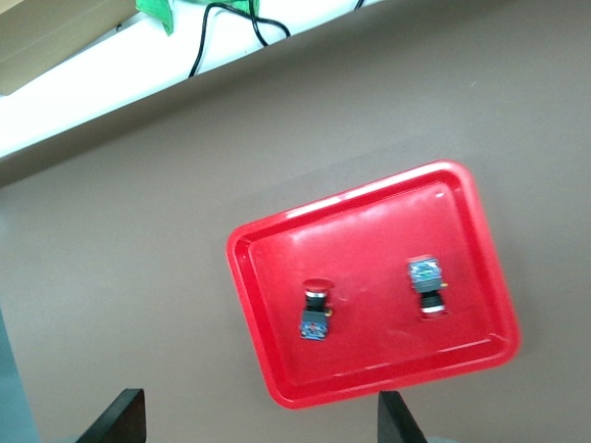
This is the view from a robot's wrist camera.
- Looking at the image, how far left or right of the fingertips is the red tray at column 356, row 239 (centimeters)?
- With respect to the gripper tips, the lateral displacement of the red tray at column 356, row 239 is 10.3cm to the right.
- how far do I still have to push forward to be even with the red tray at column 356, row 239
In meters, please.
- In the gripper's forward direction, the gap from the tips to the red tray at column 356, row 239 measures 0.379m.
